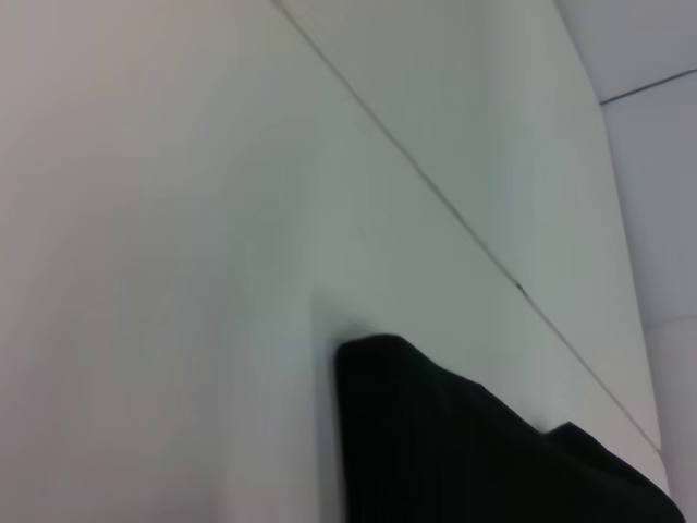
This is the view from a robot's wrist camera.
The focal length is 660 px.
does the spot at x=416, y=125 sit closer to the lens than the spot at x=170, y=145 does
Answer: nope
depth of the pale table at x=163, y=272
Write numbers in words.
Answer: one hundred eighty-nine millimetres
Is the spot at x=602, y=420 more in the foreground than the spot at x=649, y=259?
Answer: yep
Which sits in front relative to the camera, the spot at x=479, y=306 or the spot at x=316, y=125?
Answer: the spot at x=316, y=125
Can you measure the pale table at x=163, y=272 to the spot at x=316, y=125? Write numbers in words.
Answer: one hundred nineteen millimetres
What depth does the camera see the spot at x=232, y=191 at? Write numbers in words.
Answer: two hundred twenty-three millimetres
